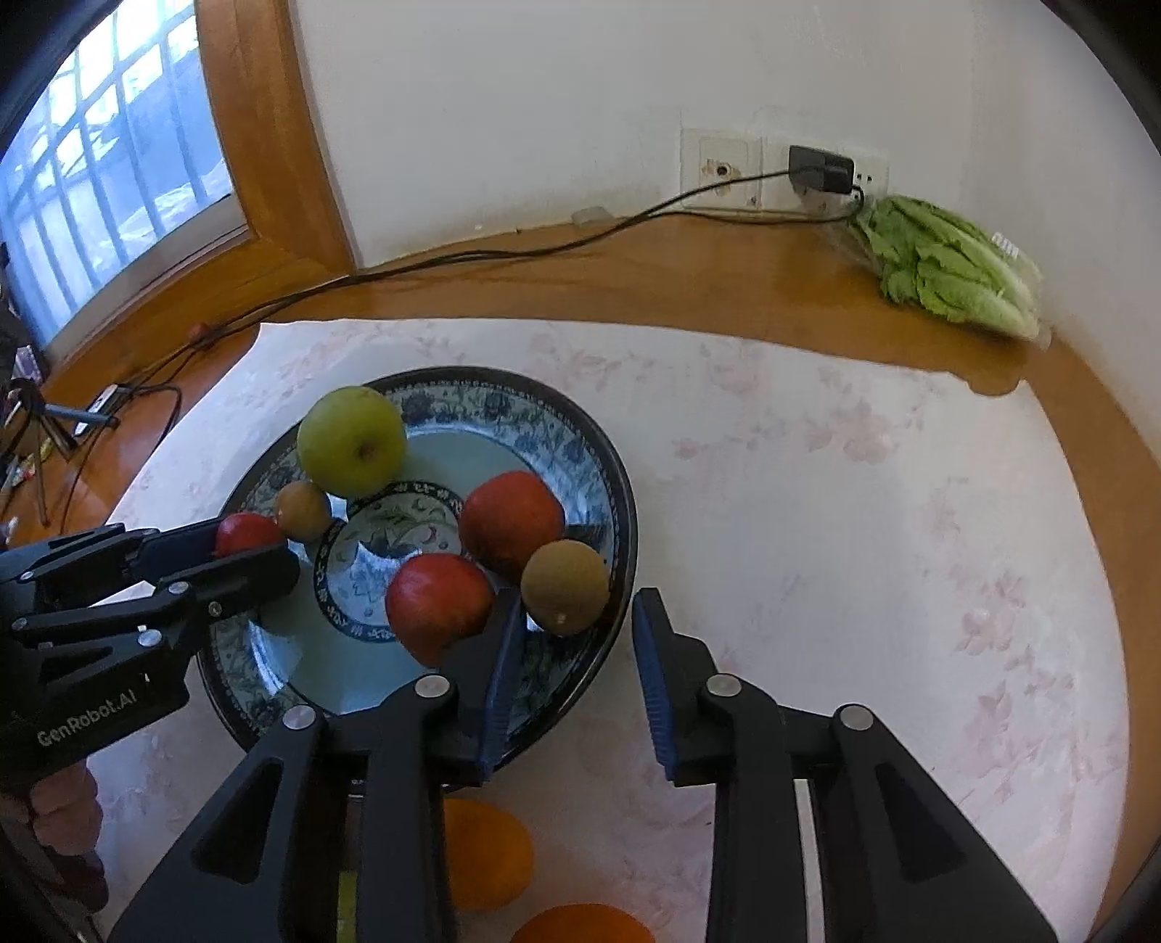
Edge to edge, how wide is the small brown fruit located at column 566, row 577?
A. 47 mm
B. 22 mm
Answer: B
